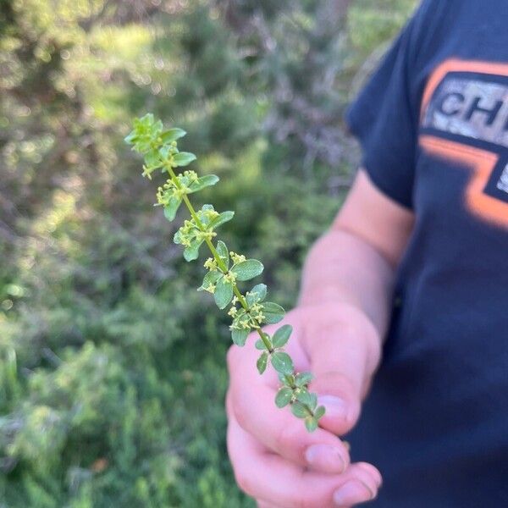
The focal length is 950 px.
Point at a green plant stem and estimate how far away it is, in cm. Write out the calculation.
Pixel: (225, 270)
Edge pixels: (166, 165), (311, 416)
Span in the image = sqrt((311 - 166)^2 + (416 - 165)^2) = 290 px
True span: about 11.3 cm
Distance = focal length * true span / span in the image = 950 * 11.3 / 290 = 37.0 cm
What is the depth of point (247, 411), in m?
0.521
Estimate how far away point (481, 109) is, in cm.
53.9
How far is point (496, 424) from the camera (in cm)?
51.3
